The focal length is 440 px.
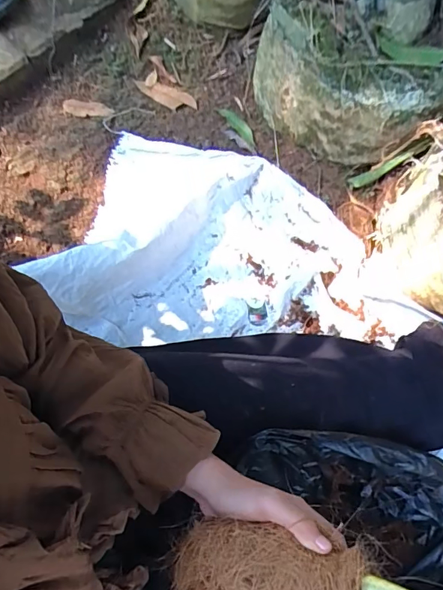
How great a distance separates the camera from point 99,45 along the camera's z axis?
2.831 feet

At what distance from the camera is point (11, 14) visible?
0.799m

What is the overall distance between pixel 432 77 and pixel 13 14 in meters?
0.659

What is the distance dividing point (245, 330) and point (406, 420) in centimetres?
25.7

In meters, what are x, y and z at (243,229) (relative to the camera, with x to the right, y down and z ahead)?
(0.029, -0.089, 0.742)

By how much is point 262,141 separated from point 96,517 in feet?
2.170

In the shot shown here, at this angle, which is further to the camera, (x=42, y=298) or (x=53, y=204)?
(x=53, y=204)

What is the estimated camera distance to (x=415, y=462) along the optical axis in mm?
487

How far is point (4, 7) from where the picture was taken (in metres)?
0.791

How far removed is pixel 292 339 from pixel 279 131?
349mm

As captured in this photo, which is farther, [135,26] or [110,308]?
[135,26]

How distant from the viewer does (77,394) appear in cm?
35.7

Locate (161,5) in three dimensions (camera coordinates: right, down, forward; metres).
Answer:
(-0.119, -0.503, 0.910)

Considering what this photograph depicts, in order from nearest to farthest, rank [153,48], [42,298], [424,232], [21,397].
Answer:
1. [21,397]
2. [42,298]
3. [424,232]
4. [153,48]

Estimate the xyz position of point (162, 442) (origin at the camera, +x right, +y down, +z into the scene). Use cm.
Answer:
(-5.2, 13.2, 35.6)

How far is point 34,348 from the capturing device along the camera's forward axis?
0.354 m

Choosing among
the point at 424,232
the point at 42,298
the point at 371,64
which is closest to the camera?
the point at 42,298

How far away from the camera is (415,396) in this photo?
52.9 cm

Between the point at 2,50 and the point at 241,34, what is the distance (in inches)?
16.15

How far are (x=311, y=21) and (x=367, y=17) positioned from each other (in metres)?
0.077

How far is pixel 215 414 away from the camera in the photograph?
459 mm

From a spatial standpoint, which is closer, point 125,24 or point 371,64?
point 371,64

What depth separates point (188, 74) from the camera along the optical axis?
0.856m
